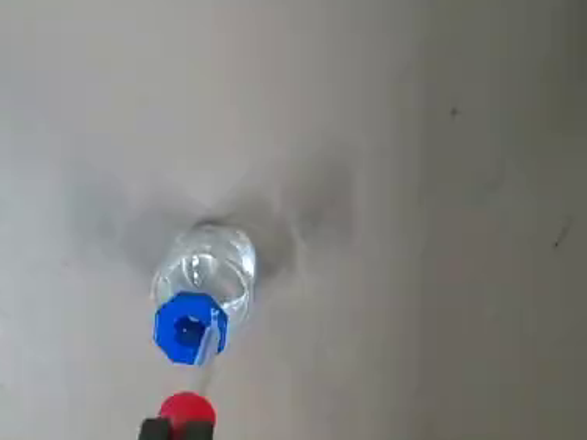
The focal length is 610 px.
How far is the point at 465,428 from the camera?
0.41 meters

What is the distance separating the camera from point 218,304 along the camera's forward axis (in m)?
0.29

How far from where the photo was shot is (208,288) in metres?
0.30

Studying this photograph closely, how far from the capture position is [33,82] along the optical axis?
352 millimetres

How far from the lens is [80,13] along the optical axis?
0.34 m

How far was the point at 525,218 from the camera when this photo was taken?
14.77 inches

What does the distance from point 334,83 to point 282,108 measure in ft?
0.11

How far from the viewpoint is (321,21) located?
34.6 cm

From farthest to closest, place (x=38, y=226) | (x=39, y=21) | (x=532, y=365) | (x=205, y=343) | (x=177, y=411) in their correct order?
(x=532, y=365) → (x=38, y=226) → (x=39, y=21) → (x=205, y=343) → (x=177, y=411)

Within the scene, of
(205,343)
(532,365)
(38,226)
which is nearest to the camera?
(205,343)

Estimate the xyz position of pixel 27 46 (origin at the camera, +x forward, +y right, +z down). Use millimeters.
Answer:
(347, -159, -104)

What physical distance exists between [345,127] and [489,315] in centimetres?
14.7

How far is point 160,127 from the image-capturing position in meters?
0.36

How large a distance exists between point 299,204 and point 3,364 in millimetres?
233

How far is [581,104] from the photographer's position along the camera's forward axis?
360 mm

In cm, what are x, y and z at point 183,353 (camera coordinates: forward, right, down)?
(28.2, -5.2, 6.3)

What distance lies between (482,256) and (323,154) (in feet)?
0.38

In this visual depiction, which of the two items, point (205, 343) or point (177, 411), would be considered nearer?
point (177, 411)

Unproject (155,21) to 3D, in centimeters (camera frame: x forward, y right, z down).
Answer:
(34.5, -8.0, -11.5)

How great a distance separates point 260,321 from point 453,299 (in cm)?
12.0

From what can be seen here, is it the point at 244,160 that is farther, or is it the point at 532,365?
the point at 532,365

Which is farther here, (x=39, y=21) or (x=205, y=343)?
(x=39, y=21)

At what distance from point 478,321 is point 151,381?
0.705ft
